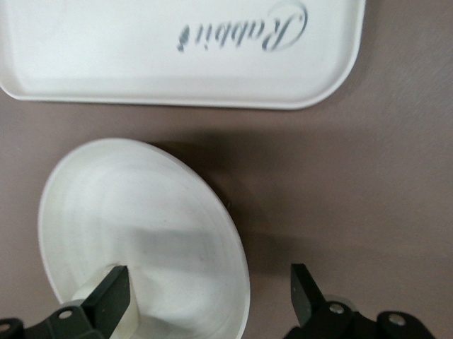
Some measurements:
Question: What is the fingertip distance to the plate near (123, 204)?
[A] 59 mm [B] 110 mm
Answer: B

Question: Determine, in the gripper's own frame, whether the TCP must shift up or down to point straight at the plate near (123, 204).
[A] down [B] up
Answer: B

